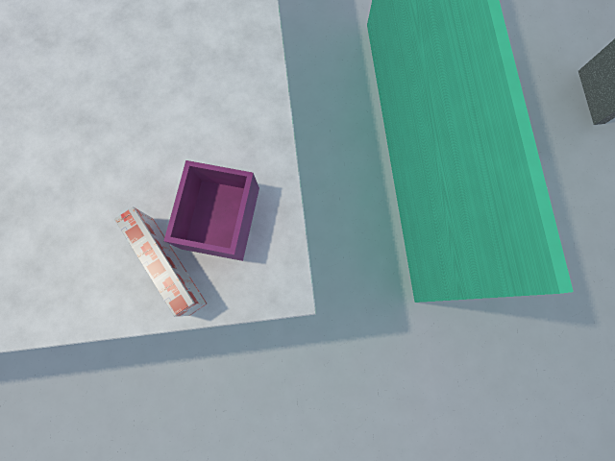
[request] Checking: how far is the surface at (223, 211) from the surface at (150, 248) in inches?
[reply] 6
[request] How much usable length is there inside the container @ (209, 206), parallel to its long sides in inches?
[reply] 5
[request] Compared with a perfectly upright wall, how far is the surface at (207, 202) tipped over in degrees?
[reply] 90
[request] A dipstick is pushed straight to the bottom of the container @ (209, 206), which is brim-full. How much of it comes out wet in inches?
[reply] 3
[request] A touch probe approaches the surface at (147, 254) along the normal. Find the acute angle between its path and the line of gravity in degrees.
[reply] 0
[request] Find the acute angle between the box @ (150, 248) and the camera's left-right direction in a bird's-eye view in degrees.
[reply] 55
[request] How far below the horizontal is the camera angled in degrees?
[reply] 78
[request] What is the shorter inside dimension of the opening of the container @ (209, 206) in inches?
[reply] 4
